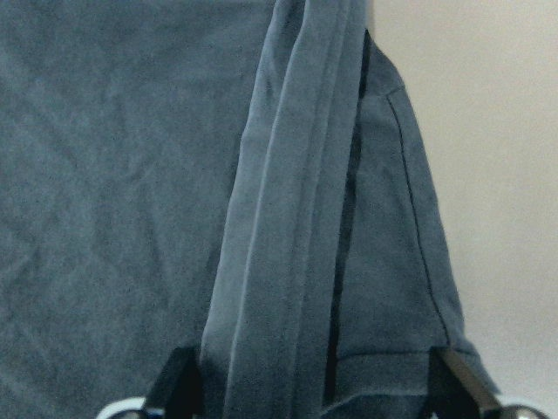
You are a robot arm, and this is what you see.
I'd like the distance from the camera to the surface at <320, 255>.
16.6 centimetres.
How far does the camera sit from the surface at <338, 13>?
21.2 centimetres.
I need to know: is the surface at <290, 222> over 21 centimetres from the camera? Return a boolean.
False
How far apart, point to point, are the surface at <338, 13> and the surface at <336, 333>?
16.1 centimetres.
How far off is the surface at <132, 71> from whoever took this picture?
20.1 centimetres.
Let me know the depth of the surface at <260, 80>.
20.2 centimetres.
